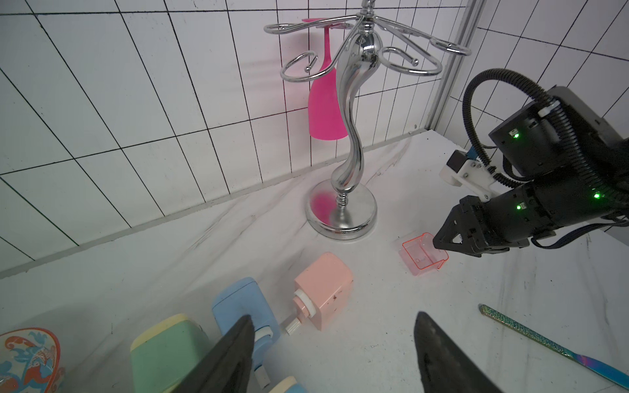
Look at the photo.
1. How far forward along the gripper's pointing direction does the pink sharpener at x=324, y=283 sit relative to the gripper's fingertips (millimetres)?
132 mm forward.
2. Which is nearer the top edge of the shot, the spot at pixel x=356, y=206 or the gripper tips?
The spot at pixel x=356, y=206 is closer to the top edge than the gripper tips.
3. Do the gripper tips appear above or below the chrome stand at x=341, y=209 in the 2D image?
The gripper tips appear below the chrome stand at x=341, y=209 in the 2D image.
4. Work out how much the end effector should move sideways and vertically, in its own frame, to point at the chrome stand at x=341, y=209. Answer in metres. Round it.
The in-plane displacement from the gripper axis to the chrome stand at x=341, y=209 amounts to 0.03 m to the right and 0.12 m down.
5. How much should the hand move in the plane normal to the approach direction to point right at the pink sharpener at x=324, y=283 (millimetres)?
Shift 1 mm to the left and 118 mm down.
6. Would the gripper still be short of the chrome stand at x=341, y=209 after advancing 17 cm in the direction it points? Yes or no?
yes
